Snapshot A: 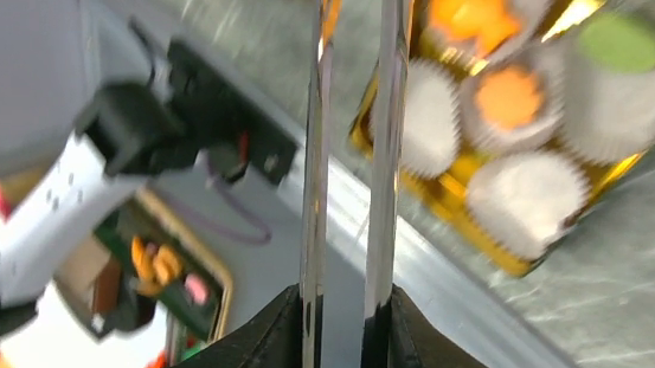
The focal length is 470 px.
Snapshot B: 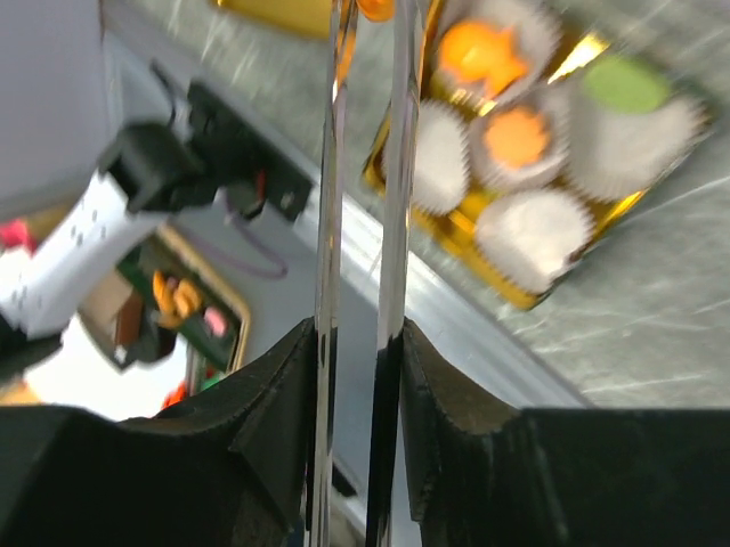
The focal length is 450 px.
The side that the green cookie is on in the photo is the right.
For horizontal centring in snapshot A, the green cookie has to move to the left.
